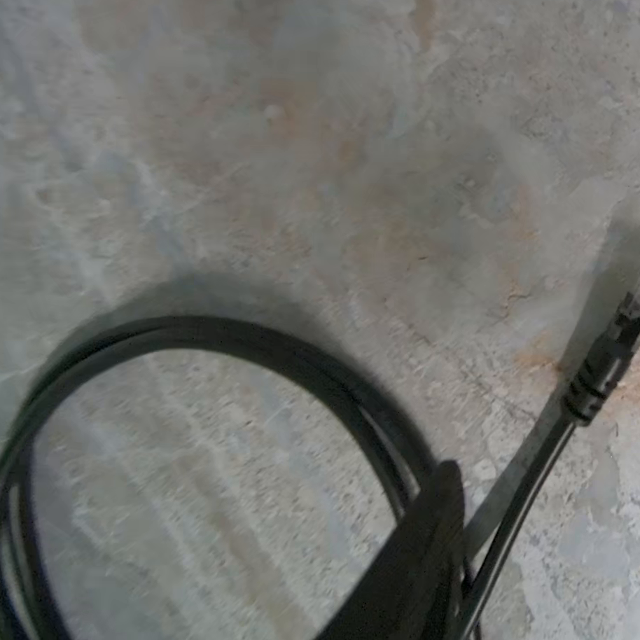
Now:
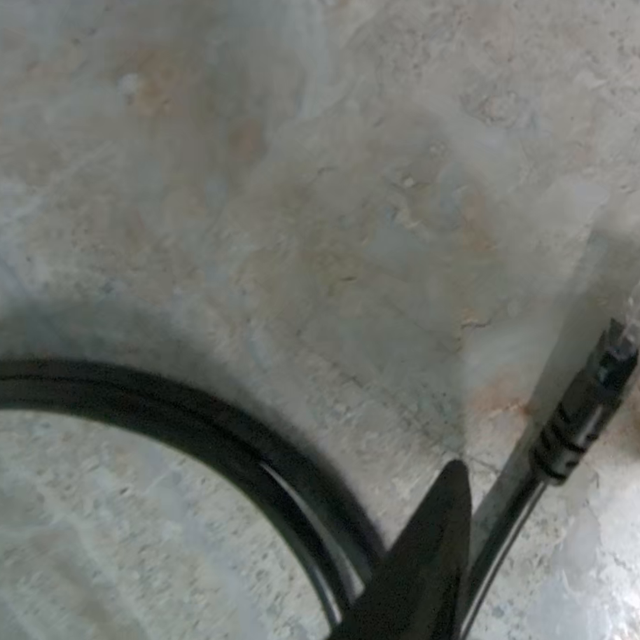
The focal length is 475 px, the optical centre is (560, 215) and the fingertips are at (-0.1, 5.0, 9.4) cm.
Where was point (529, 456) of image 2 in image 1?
[560, 404]
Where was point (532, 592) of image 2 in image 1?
[563, 524]
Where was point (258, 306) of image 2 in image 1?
[355, 278]
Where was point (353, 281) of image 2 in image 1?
[426, 259]
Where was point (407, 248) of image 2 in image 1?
[468, 234]
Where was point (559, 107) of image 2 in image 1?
[585, 124]
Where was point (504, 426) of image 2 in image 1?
[541, 380]
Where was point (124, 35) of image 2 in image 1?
[269, 76]
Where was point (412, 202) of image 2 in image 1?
[472, 198]
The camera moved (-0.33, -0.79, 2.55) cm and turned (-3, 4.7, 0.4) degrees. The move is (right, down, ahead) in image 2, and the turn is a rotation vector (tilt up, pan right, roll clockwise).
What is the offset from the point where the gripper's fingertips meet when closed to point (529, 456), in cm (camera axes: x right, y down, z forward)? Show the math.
Match in image 1: (560, 404)
Lens distortion: small
Without the rotation = (560, 404) rotated by (3, -4.7, -0.4) degrees = (523, 376)
Shift in y = 376 - 456 = -80 px
Pixels from centre = 376 - 215 = 161 px
Depth = (focal length * move down - pixels from centre * move ahead) / shift = (475 * (-0.79) - 161 * 2.55) / (-80) = (-375.25 - 410.55) / (-80) = -785.8 / (-80) = 9.8 cm
Right of the camera ~ -0.7 cm
Down from the camera ~ 4.7 cm
From the fingertips = (right, down, depth) - fingertips = (-0.7, 4.7, 9.8) - (-0.1, 5.0, 9.4) = (-0.6, -0.3, 0.4) cm
Between the fingers? maybe
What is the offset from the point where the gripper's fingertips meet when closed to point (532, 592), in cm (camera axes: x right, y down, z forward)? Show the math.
Match in image 1: (563, 524)
Lens distortion: small
Without the rotation = (563, 524) rotated by (3, -4.7, -0.4) degrees = (526, 491)
Shift in y = 491 - 592 = -101 px
Pixels from centre = 491 - 215 = 276 px
Depth = (focal length * move down - pixels from centre * move ahead) / shift = (475 * (-0.79) - 276 * 2.55) / (-101) = (-375.25 - 703.8) / (-101) = -1079.05 / (-101) = 10.7 cm
Right of the camera ~ -0.7 cm
Down from the camera ~ 8.0 cm
From the fingertips = (right, down, depth) - fingertips = (-0.7, 8.0, 10.7) - (-0.1, 5.0, 9.4) = (-0.6, 3.0, 1.3) cm
Between the fingers? no
